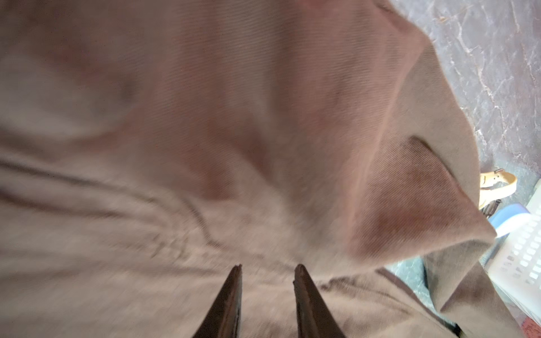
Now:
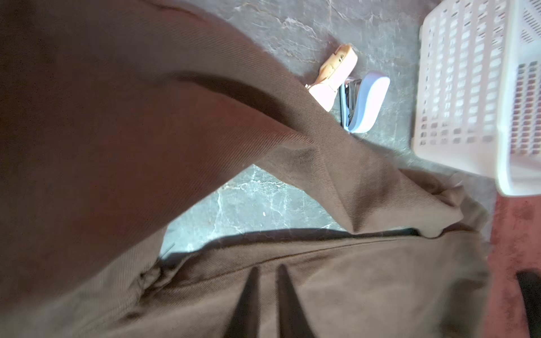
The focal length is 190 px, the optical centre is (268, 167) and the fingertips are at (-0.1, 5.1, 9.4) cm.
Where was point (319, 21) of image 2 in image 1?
[492, 141]
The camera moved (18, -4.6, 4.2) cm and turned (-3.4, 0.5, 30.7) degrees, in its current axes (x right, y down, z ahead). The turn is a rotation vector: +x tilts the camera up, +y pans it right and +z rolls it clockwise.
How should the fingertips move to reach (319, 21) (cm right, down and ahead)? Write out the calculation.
Same point in image 1: (492, 141)
Lens distortion: small
Without the rotation = (492, 141) rotated by (3.4, -0.5, -30.7) degrees = (446, 17)
Parallax in x = 446 - 319 = 127 px
Pixels from centre = 446 - 268 = 178 px
Depth = (focal length * move right - pixels from centre * move ahead) / parallax = (190 * 18 - 178 * 4.2) / 127 = (3420 - 747.6) / 127 = 2672.4 / 127 = 21.0 cm
Right of the camera ~ 5.6 cm
Down from the camera ~ -15.1 cm
From the fingertips = (right, down, depth) - fingertips = (5.6, -15.1, 21.0) - (-0.1, 5.1, 9.4) = (5.7, -20.2, 11.6) cm
Between the fingers? no
